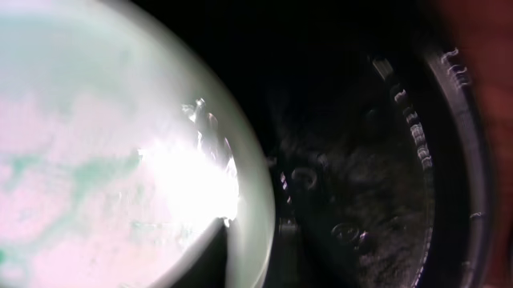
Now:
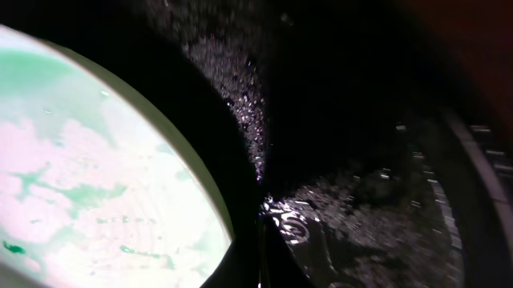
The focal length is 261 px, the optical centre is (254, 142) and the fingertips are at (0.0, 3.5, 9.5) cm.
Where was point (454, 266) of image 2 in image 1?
[427, 187]
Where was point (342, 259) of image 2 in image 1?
[344, 198]
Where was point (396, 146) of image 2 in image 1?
[381, 89]
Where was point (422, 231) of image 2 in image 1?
[404, 160]
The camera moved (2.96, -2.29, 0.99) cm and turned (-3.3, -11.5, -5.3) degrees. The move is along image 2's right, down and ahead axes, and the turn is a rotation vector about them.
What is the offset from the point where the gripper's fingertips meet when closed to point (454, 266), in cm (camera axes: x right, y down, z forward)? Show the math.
In image 1: (427, 187)
Lens distortion: small
Corrected for the turn = (427, 187) rotated by (3.3, 11.5, 5.3) degrees = (507, 199)
Parallax in y = 199 - 266 = -67 px
Pixels from centre = 199 - 142 = 57 px
Depth = (focal length * move down - pixels from centre * move ahead) / parallax = (261 * (-2.29) - 57 * 0.99) / (-67) = (-597.69 - 56.43) / (-67) = -654.12 / (-67) = 9.8 cm
Right of the camera = (x - centre x) * depth / focal length = (454 - 254) * 9.8 / 261 = 7.5 cm
Down from the camera = (y - centre y) * depth / focal length = (266 - 142) * 9.8 / 261 = 4.7 cm
From the fingertips = (right, down, depth) - fingertips = (7.5, 4.7, 9.8) - (0.0, 3.5, 9.5) = (7.5, 1.2, 0.3) cm
Between the fingers? no
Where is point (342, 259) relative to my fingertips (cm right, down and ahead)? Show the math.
In image 1: (344, 198)
Lens distortion: small
Corrected for the turn = (344, 198) rotated by (3.3, 11.5, 5.3) degrees = (401, 198)
Parallax in y = 198 - 259 = -61 px
Pixels from centre = 198 - 142 = 56 px
Depth = (focal length * move down - pixels from centre * move ahead) / parallax = (261 * (-2.29) - 56 * 0.99) / (-61) = (-597.69 - 55.44) / (-61) = -653.13 / (-61) = 10.7 cm
Right of the camera = (x - centre x) * depth / focal length = (342 - 254) * 10.7 / 261 = 3.6 cm
Down from the camera = (y - centre y) * depth / focal length = (259 - 142) * 10.7 / 261 = 4.8 cm
From the fingertips = (right, down, depth) - fingertips = (3.6, 4.8, 10.7) - (0.0, 3.5, 9.5) = (3.6, 1.3, 1.2) cm
Between the fingers? maybe
